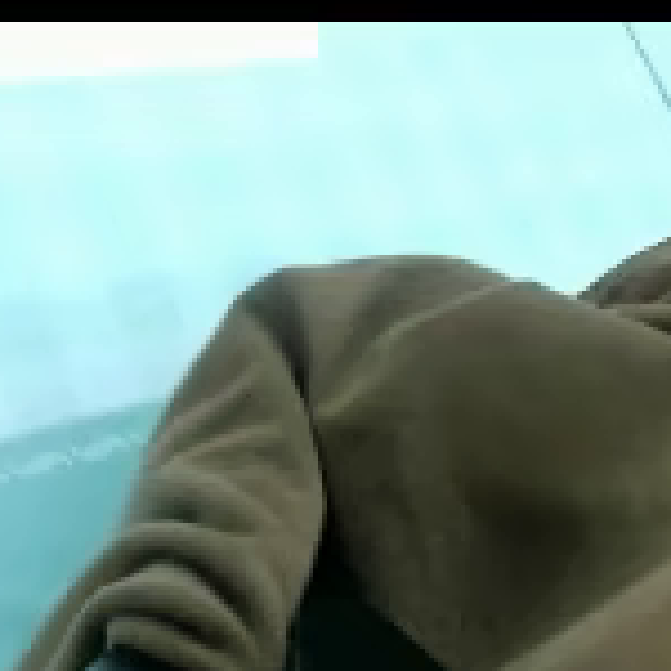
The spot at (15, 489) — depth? 519mm
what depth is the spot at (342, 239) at 685mm
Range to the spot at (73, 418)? 550mm
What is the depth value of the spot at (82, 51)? 647mm
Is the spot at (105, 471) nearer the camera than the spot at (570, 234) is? Yes
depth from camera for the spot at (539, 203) 778mm
